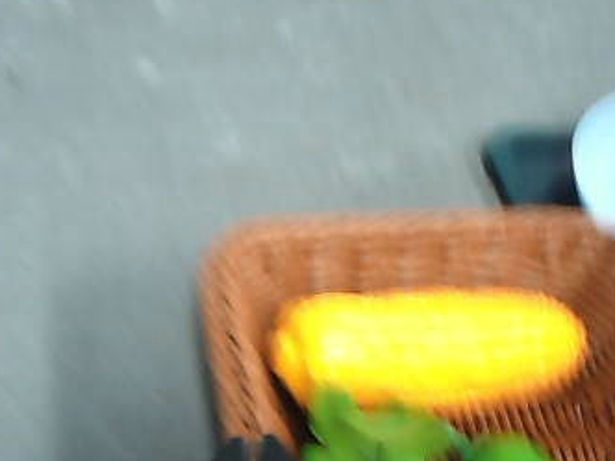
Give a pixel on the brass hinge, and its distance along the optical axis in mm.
I can't spot any brass hinge.

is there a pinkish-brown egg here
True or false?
false

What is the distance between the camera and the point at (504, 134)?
525 mm

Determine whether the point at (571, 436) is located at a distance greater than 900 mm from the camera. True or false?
false

